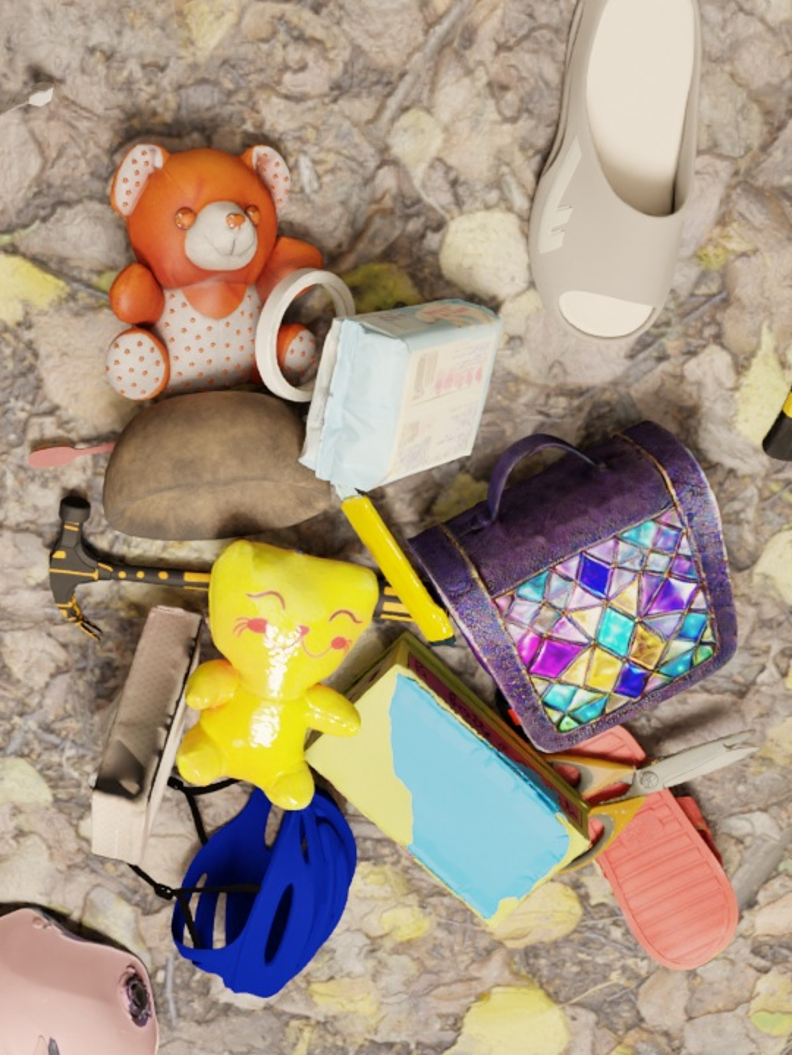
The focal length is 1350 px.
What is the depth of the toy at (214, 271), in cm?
92.8
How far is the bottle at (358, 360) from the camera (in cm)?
99.5
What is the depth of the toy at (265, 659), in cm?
102.2
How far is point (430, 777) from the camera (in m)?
1.060
